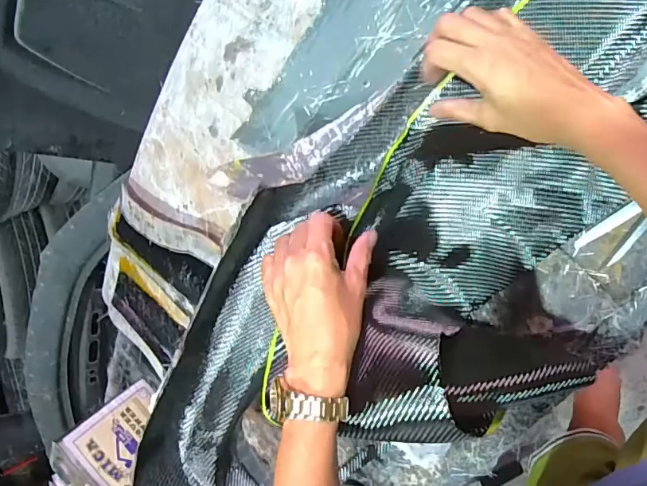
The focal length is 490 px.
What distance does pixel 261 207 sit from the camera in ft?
1.489

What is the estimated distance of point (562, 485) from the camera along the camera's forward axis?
0.600m

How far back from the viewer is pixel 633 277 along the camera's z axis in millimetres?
408

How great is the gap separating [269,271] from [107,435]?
20.62 inches

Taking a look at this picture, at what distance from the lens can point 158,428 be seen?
1.714 feet

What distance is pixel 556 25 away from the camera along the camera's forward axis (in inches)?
13.73

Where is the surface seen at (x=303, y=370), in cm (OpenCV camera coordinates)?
(-1.7, 9.8, 37.8)

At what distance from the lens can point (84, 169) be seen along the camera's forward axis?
1.644 metres

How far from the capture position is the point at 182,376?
516 mm

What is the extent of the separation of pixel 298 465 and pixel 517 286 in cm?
28.9

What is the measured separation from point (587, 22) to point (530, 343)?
0.325 m

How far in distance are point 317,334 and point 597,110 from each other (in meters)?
0.266

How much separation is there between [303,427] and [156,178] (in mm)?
491

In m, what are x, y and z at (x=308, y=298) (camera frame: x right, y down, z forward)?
(-0.012, 0.043, 0.385)

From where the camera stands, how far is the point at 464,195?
0.471m

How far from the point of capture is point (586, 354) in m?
0.447

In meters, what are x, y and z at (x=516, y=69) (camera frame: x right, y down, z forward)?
(0.124, -0.124, 0.305)
